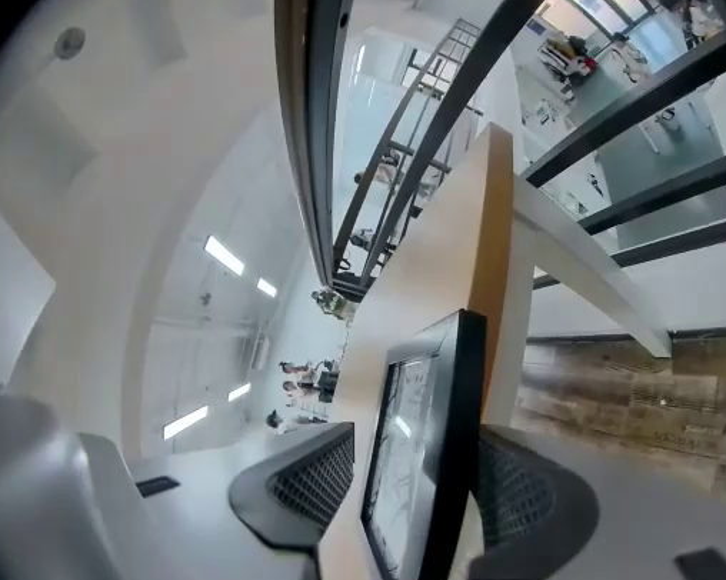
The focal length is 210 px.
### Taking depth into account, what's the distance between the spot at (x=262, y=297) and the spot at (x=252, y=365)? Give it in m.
Straight line: 2.011 meters.

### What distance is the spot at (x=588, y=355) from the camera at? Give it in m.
Close to 0.488 meters.

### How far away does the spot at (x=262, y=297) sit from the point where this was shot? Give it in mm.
6472 millimeters from the camera.

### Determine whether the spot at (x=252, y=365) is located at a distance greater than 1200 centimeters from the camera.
No

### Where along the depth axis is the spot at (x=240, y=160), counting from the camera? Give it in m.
About 3.754 meters.

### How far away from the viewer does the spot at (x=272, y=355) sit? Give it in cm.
Roughly 669.7 centimeters from the viewpoint.

